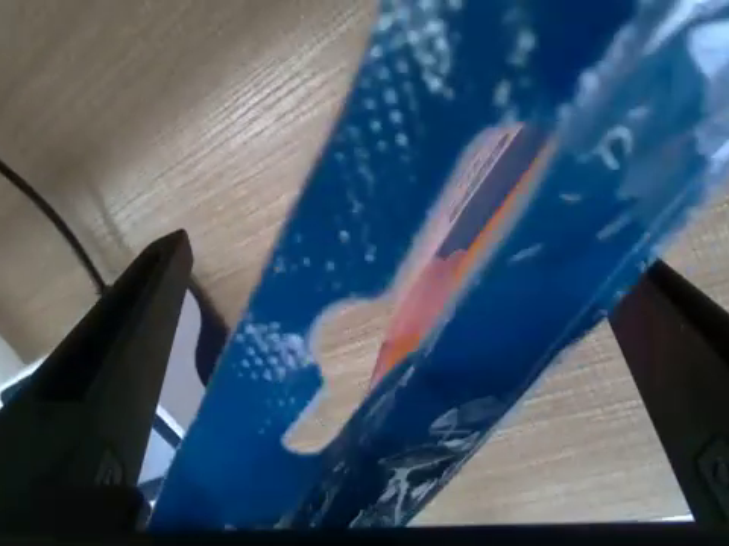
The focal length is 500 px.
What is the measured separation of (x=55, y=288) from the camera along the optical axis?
0.934ft

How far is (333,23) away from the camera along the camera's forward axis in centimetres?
19.2

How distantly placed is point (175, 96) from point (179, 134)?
0.055ft

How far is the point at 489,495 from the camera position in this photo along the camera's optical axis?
25.5 centimetres

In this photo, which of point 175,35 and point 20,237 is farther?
point 20,237

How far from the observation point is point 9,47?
9.32 inches

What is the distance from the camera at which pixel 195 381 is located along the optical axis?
245mm

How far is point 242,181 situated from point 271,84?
0.149ft

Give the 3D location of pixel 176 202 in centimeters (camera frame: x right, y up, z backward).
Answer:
(-9.2, 3.5, -24.1)

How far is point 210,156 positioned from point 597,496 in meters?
0.242

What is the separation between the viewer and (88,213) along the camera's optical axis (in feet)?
0.845

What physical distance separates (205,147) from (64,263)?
0.397ft

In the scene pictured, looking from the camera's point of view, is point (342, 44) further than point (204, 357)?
No

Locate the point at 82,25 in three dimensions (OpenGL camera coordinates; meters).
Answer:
(-0.130, 0.114, -0.221)

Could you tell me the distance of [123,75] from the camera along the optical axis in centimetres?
22.5

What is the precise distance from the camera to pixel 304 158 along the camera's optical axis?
0.703 feet

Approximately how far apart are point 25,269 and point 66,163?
0.080 metres

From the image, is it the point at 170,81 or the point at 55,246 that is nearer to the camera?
the point at 170,81

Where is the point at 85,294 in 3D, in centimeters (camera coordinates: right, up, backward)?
(-16.1, -1.3, -27.9)

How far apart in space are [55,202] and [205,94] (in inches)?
4.52

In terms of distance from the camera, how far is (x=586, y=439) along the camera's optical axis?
0.748ft
